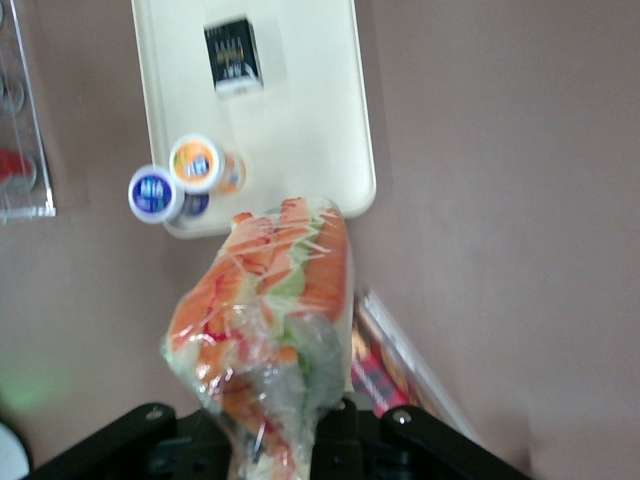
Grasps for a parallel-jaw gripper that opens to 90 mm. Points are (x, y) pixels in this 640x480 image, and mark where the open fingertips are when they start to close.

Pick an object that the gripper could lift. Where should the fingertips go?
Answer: [[169, 152], [216, 211]]

